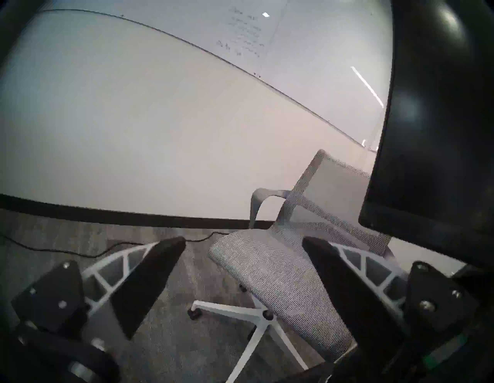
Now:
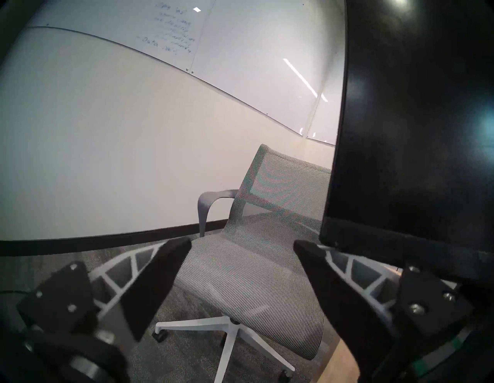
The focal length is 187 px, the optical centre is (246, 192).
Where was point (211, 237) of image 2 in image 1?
[257, 232]
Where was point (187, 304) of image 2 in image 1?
[224, 290]
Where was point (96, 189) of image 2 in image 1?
[163, 174]
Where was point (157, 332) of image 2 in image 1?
[192, 309]
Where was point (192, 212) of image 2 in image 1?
[243, 208]
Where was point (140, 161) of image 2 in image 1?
[204, 155]
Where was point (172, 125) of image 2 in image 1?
[236, 124]
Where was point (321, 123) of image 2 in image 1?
hidden
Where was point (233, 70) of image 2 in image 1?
[299, 75]
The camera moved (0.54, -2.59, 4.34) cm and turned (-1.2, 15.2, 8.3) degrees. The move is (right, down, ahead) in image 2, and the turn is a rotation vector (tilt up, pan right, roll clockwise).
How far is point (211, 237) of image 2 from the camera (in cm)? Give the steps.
Match in image 1: (257, 232)
Lens distortion: small
Without the rotation = (257, 232) rotated by (1.2, -15.2, -8.3) degrees = (213, 230)
Parallax in y = 230 − 237 = -7 px, too small to triangulate
Estimated depth ≈ 81.9 cm
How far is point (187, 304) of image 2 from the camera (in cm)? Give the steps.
Match in image 1: (224, 290)
Lens distortion: too large to triangulate
Estimated depth ≈ 104.5 cm
